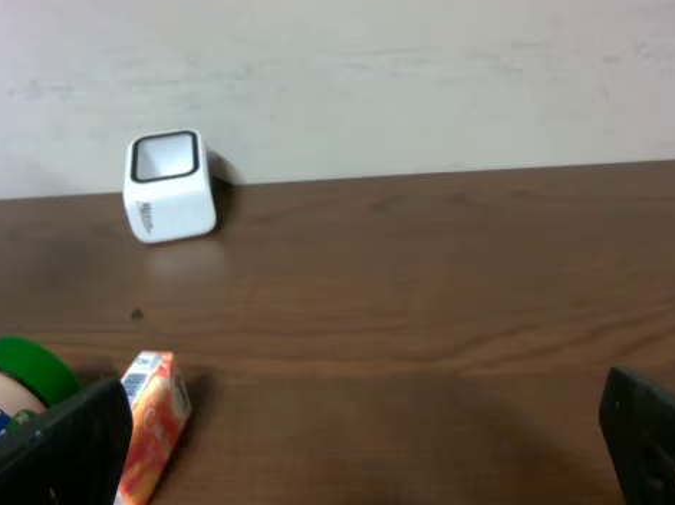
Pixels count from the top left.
Distance from the end of the fingers to the green-lidded jar near 15,380, please. In centimeters, please.
About 25.3 cm.
Tool tip moves 8 cm along its heading. Still short of the orange box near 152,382 afterwards?
Yes.
How far laterally do the gripper fingers have to travel to be aligned with the orange box? In centimeters, please.
Left by 11.4 cm.
